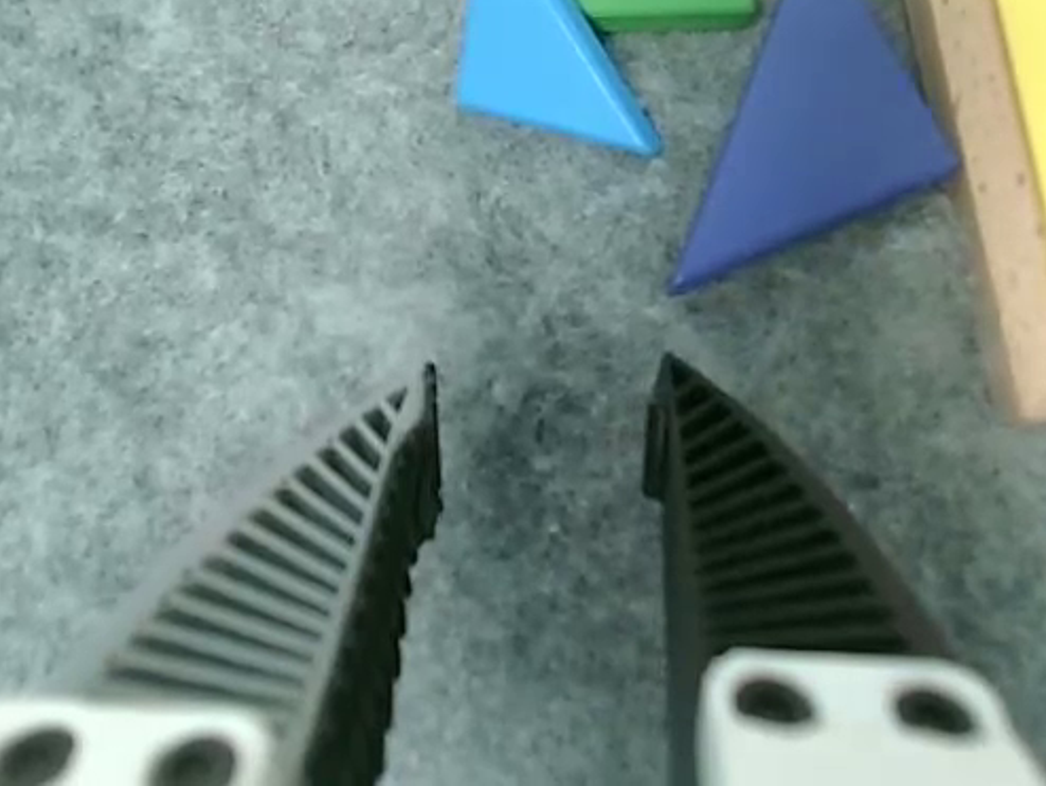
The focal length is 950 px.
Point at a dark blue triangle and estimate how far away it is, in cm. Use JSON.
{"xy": [812, 111], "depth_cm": 14.9}
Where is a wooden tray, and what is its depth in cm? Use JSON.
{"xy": [1002, 225], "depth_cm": 14.5}
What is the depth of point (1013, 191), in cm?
14.6
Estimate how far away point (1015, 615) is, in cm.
14.0
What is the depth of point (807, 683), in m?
0.077
